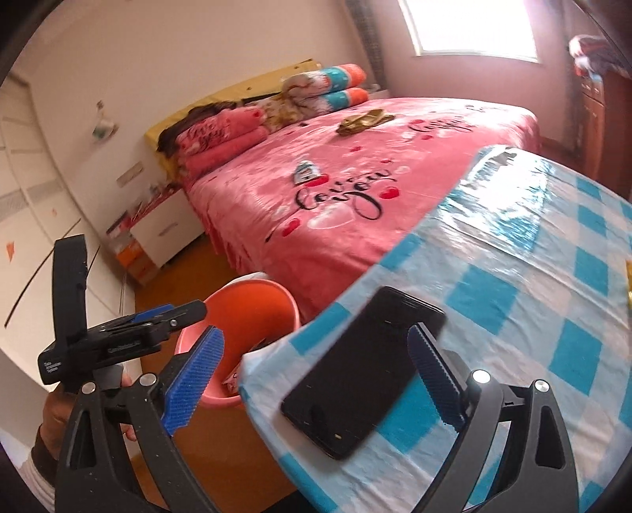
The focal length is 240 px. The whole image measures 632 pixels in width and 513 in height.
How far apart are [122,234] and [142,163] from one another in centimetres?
62.4

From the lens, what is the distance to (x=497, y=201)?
0.246 meters

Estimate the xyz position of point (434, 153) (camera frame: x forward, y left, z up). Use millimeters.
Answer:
(615, -347, 323)

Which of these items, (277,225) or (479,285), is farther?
(277,225)

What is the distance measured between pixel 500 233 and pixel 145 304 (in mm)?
1907

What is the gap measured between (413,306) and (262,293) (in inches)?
11.02

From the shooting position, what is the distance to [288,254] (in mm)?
512

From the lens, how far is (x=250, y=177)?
998mm

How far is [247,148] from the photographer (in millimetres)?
1523

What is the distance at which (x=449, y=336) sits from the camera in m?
0.162

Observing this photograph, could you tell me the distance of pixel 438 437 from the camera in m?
0.113

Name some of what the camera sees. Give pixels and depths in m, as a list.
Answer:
- phone (356, 375): 0.159 m

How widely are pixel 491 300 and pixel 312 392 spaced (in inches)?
6.48

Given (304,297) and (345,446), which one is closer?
(345,446)

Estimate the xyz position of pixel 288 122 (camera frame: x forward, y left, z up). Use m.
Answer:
(1.722, 0.235, 1.118)

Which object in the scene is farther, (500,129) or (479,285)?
(500,129)

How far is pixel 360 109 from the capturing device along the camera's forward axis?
1564 millimetres

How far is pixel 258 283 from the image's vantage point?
15.65 inches
